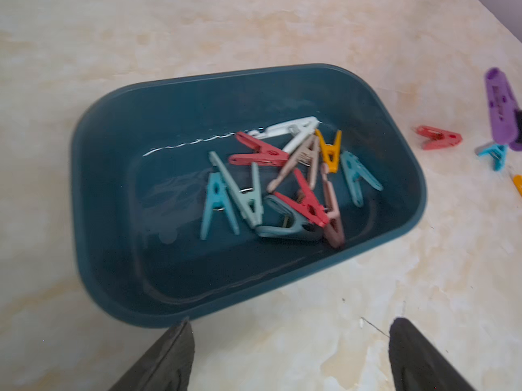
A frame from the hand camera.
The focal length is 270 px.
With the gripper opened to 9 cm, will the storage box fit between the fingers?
no
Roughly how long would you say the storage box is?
Roughly 24.6 cm.
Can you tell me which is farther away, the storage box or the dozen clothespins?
It's the dozen clothespins.
